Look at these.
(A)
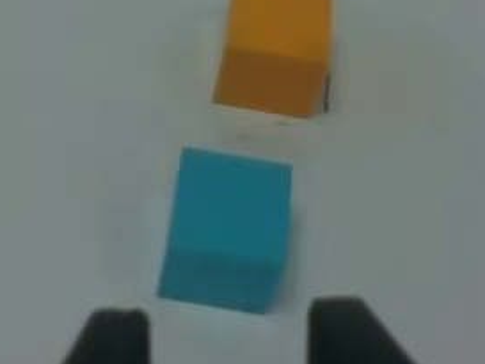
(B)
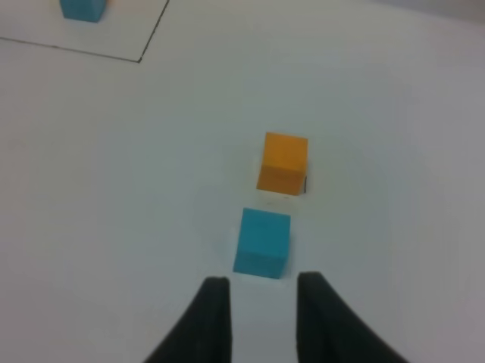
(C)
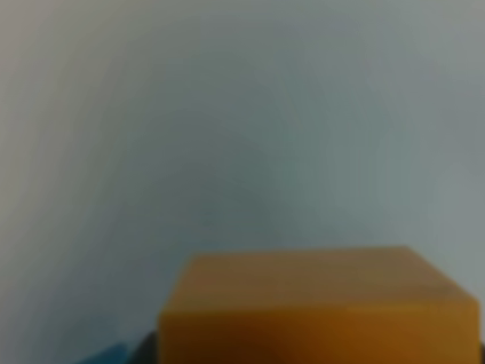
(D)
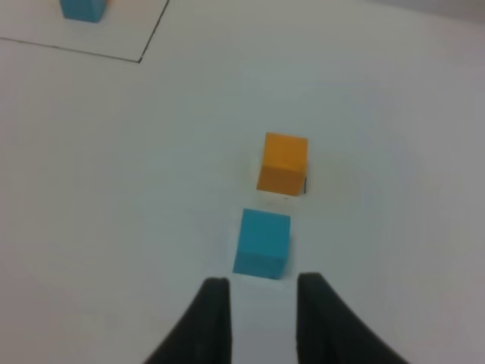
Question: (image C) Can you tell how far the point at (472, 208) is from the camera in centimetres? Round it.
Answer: 28

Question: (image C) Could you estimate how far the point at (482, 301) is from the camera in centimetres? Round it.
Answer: 29

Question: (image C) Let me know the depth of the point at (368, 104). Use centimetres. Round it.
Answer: 25

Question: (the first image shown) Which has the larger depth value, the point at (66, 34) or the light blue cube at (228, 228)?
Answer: point at (66, 34)

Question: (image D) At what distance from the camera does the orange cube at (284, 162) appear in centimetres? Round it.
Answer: 41

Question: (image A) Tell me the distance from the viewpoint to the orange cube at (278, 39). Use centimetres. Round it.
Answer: 41

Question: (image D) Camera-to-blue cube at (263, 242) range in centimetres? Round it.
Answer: 36

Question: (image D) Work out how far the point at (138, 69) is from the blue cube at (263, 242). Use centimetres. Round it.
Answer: 26

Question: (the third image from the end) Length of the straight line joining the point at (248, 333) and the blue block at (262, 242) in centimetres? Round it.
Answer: 7

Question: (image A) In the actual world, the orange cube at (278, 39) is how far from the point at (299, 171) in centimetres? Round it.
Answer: 5

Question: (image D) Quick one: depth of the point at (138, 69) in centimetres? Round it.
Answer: 51

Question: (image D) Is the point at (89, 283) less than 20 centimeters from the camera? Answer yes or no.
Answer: No.

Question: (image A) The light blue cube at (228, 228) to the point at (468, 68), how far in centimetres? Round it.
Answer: 16

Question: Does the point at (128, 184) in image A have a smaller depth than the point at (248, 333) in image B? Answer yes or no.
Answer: No.

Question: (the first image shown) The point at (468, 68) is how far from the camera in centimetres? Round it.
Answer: 47

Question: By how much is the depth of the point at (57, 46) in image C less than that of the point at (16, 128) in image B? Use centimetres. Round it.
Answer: 23

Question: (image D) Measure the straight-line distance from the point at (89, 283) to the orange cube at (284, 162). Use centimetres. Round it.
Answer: 19

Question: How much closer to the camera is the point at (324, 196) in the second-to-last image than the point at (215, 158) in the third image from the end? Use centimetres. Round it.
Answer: 20

